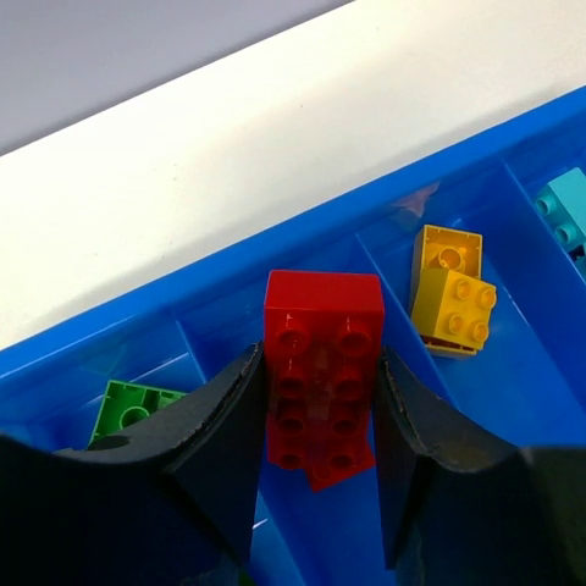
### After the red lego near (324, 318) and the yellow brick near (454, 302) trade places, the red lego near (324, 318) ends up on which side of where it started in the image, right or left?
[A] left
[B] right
[B]

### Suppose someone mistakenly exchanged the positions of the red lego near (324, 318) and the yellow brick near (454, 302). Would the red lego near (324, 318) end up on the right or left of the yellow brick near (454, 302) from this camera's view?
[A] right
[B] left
[A]

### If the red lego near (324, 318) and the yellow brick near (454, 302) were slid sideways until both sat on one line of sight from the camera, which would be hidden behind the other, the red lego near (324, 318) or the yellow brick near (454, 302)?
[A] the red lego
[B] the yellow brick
[B]

